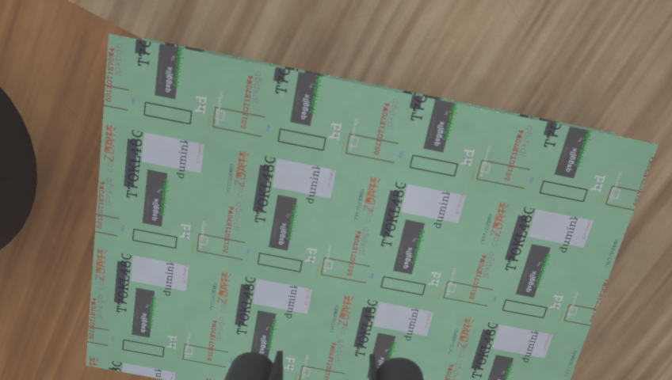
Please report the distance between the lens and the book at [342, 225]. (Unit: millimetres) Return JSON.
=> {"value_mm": 196}
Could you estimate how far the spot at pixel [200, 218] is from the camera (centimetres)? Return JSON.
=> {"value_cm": 19.6}
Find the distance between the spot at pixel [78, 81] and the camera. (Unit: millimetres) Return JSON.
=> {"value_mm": 214}
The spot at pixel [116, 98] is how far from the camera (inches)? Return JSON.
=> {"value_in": 7.3}
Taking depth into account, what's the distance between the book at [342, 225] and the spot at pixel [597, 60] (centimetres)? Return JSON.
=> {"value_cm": 13.1}
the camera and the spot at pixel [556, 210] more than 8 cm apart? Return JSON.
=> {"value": true}
